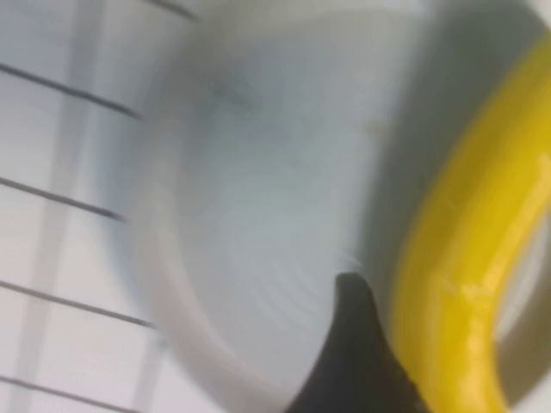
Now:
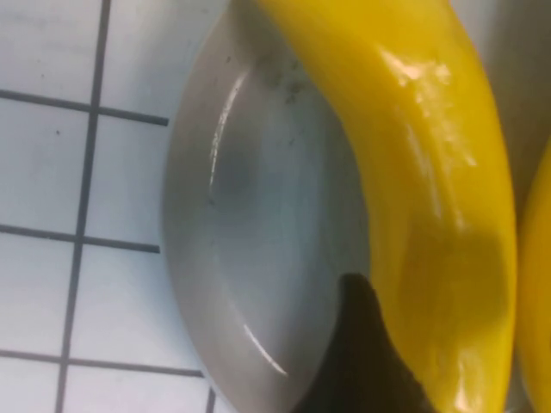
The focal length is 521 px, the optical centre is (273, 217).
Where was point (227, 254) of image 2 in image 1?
[186, 232]
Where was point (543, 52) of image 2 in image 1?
[462, 113]
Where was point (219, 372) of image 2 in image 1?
[165, 324]
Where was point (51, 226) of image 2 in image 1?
[49, 188]
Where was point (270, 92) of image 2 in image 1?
[239, 111]
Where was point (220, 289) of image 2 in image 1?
[176, 259]
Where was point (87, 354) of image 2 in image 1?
[62, 293]
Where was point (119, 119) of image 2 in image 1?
[116, 112]
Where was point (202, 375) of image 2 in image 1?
[151, 325]
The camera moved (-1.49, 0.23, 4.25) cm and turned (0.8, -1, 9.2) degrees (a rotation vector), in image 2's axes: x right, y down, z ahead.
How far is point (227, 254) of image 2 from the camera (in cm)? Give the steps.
In image 1: (186, 232)
Lens distortion: small
Corrected for the turn = (186, 232) rotated by (-0.8, 1, -9.2) degrees = (199, 252)
Disparity in x = 199 - 227 = -28 px
Pixels from centre = 199 - 273 = -74 px
Depth = (focal length · move right - pixels from centre · move ahead) / disparity = (521 · (-1.49) - (-74) · 4.25) / (-28) = (-776.29 - (-314.5)) / (-28) = -461.79 / (-28) = 16.5 cm
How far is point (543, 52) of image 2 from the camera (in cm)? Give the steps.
In image 1: (462, 113)
Lens distortion: small
Corrected for the turn = (462, 113) rotated by (-0.8, 1, -9.2) degrees = (453, 90)
Disparity in x = 453 - 543 = -90 px
Pixels from centre = 453 - 273 = 180 px
Depth = (focal length · move right - pixels from centre · move ahead) / disparity = (521 · (-1.49) - 180 · 4.25) / (-90) = (-776.29 - 765) / (-90) = -1541.29 / (-90) = 17.1 cm
